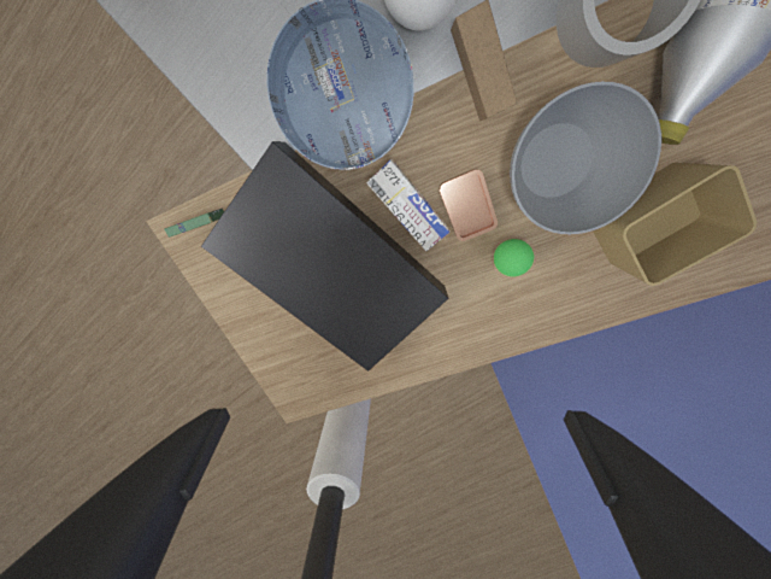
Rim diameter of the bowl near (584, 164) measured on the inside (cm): 12.3
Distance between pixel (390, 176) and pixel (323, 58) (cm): 13.1
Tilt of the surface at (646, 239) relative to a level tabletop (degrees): 1
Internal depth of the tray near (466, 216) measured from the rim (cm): 0.8
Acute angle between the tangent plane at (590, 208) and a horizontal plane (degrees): 66
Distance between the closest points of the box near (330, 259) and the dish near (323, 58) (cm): 1.2
